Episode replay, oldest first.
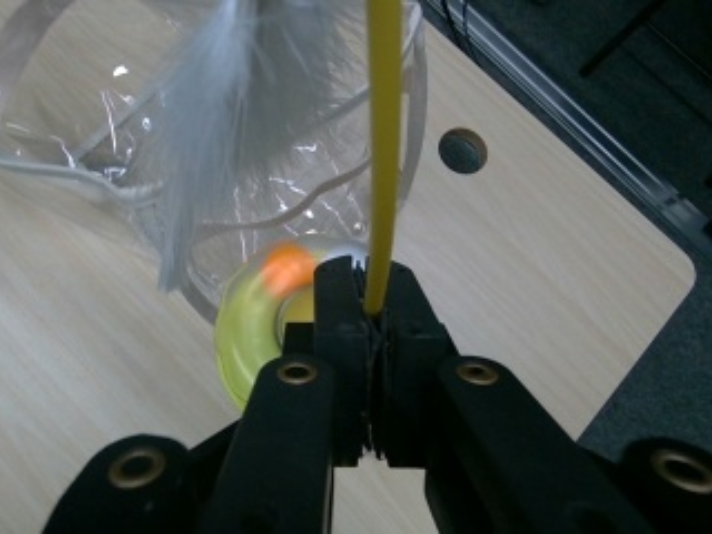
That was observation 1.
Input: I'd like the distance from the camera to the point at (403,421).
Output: Approximately 83 mm
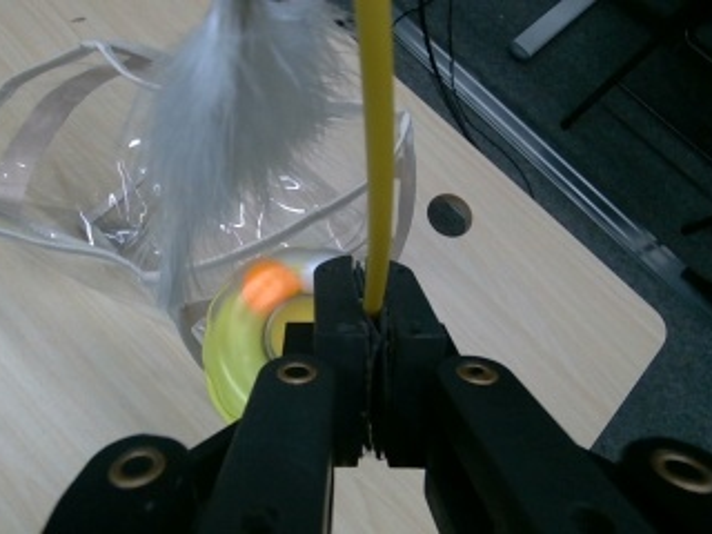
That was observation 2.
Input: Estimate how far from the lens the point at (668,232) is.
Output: Approximately 1372 mm
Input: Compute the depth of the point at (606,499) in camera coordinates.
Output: Approximately 52 mm
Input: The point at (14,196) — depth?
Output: Approximately 367 mm
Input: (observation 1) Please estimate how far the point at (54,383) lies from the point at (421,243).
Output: Approximately 335 mm
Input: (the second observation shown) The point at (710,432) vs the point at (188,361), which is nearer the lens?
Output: The point at (188,361)
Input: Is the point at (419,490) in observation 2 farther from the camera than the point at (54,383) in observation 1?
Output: Yes
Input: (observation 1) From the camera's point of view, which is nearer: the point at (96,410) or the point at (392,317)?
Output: The point at (392,317)
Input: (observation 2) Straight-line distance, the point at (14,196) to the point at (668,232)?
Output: Approximately 1503 mm
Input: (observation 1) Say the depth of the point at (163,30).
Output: Approximately 453 mm
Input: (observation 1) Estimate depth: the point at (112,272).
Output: Approximately 398 mm
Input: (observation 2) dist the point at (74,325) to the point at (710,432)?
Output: Approximately 1406 mm
